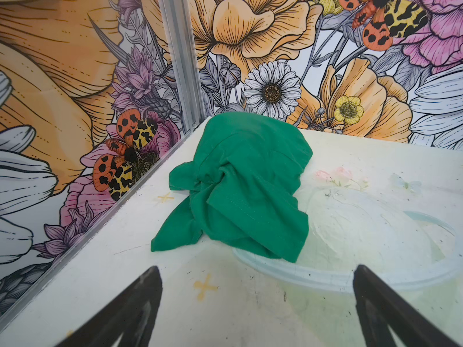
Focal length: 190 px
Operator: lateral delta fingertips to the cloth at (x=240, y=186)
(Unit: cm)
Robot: Roughly 1.8 cm left.
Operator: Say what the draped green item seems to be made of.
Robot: It seems to be made of soft fabric.
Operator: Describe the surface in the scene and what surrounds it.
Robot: It is a pale, whitish surface with a few yellowish marks, bordered by panels printed with large flowers and ladybugs.
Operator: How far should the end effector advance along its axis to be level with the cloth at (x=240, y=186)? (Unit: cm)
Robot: Around 11.4 cm to go.
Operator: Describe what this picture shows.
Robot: A green cloth with a knotted or bunched part is draped in a heap on a pale surface, with a clear round-edged object beside it, floral-patterned panels behind and dark gripper fingers at the bottom edge.
